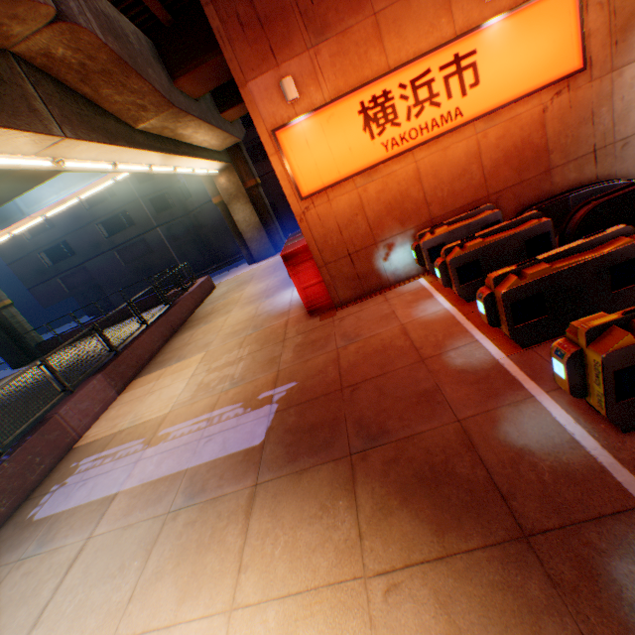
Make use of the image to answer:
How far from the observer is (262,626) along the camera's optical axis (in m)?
3.07

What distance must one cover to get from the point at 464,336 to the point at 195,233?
3450cm

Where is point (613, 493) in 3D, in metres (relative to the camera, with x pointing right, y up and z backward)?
(2.66, -1.58, -2.85)

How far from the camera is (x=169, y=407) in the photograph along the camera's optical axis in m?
8.11

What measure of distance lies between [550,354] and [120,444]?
8.60m

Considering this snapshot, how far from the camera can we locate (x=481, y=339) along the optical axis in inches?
213

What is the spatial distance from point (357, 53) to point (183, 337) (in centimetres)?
1129

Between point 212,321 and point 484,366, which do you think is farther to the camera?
point 212,321

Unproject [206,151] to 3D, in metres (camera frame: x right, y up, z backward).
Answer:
(-5.47, 8.21, -15.69)

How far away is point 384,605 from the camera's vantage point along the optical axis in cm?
283

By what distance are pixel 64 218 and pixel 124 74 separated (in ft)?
105

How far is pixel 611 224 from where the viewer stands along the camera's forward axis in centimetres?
598

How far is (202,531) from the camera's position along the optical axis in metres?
4.33

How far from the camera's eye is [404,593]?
112 inches

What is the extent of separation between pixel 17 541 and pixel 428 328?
342 inches

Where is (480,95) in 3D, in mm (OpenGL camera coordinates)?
(3621, 4919, -7043)

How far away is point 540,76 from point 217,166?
51.5 feet

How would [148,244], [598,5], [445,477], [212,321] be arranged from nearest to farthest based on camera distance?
[445,477] → [598,5] → [212,321] → [148,244]

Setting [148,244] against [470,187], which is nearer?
[470,187]

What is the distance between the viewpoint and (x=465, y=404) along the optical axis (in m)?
4.38

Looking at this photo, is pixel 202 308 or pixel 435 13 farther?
pixel 202 308

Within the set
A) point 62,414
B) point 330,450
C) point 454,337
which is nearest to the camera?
point 330,450

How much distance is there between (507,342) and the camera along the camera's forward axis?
200 inches
